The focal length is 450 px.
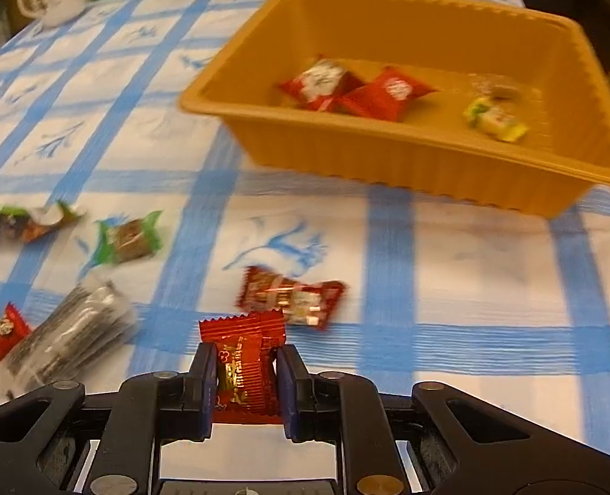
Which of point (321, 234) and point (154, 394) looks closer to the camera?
point (154, 394)

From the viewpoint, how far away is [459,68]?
370 mm

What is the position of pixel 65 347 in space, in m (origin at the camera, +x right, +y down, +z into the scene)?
(-0.123, 0.053, 0.209)

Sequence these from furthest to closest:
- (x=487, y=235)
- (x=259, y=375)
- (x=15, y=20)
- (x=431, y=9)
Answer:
(x=15, y=20) → (x=431, y=9) → (x=487, y=235) → (x=259, y=375)

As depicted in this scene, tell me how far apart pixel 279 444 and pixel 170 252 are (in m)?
0.14

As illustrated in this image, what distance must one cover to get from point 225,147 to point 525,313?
0.24 meters

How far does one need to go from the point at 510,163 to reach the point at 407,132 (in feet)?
0.20

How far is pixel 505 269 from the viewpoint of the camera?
245mm

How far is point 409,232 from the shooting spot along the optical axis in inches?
10.52

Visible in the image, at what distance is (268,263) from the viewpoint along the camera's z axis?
0.26 metres

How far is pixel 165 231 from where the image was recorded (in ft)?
0.93

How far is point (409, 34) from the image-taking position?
365 millimetres

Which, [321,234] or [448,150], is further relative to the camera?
[321,234]

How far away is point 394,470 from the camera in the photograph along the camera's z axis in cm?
6.3

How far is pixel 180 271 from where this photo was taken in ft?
0.86

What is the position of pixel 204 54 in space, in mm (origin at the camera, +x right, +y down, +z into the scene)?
(-100, -201, 436)

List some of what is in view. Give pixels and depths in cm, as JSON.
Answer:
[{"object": "orange tray", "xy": [345, 152], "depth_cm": 26.9}, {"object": "red candy", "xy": [242, 361], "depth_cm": 13.7}]

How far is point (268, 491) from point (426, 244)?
0.723ft
